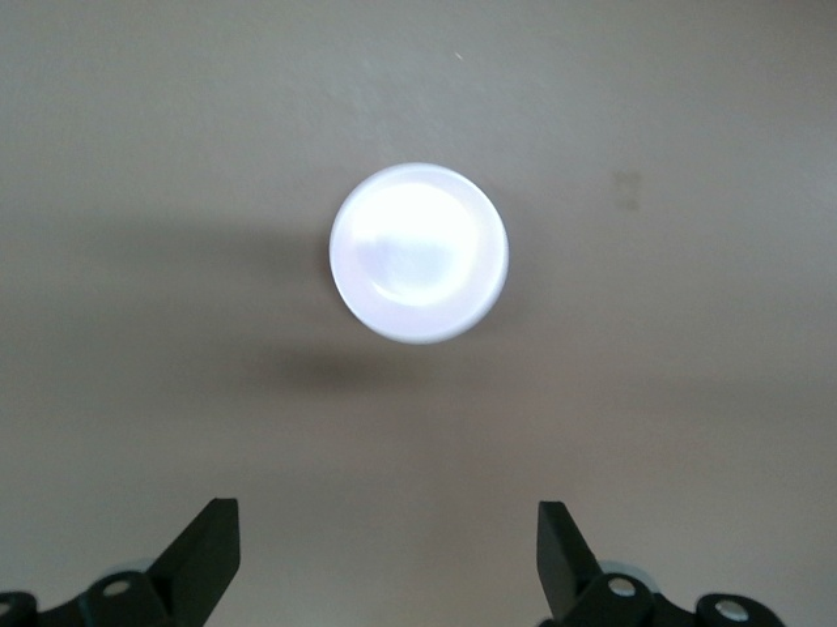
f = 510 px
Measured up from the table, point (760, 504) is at 0.0 centimeters.
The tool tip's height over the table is 24.4 centimeters.
